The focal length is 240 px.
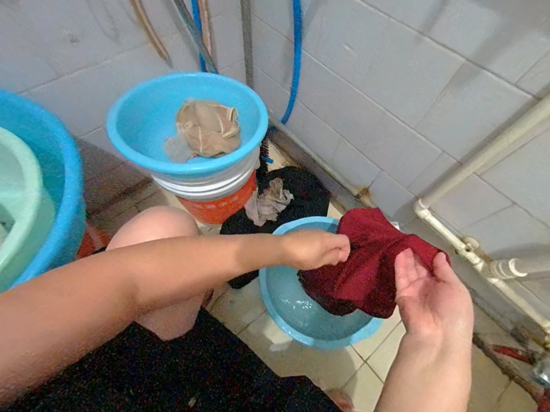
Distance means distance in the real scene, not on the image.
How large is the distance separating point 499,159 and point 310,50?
1.551 ft

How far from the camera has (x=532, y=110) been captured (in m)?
0.33

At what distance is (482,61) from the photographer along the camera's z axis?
0.36m

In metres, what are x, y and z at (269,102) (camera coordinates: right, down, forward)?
(-0.020, -0.400, 0.920)

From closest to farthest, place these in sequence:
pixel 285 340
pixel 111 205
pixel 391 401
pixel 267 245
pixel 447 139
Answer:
pixel 391 401
pixel 267 245
pixel 447 139
pixel 285 340
pixel 111 205

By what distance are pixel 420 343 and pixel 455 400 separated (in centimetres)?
4.9

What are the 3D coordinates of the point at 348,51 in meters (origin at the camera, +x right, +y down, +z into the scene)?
(0.167, -0.351, 0.543)

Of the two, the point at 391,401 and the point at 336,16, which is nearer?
the point at 391,401

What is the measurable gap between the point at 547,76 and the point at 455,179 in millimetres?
197

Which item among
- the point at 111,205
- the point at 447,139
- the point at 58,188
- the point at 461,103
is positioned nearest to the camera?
the point at 461,103

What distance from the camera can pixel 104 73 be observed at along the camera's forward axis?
24.57 inches

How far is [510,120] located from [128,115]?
0.71 meters

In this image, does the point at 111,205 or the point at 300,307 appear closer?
the point at 300,307

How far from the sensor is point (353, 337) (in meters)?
0.61

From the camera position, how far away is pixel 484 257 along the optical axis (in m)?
0.54

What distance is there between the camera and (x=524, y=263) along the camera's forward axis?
0.44 meters

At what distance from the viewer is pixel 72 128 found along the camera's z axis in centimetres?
62.6

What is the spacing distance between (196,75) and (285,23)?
32.0 centimetres

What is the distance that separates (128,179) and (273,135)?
22.51 inches

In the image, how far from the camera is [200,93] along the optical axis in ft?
2.14

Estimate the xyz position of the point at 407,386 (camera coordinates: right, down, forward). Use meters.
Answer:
(0.136, 0.185, 0.244)

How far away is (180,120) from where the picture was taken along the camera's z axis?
64.3 centimetres

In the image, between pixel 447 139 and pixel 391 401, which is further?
pixel 447 139
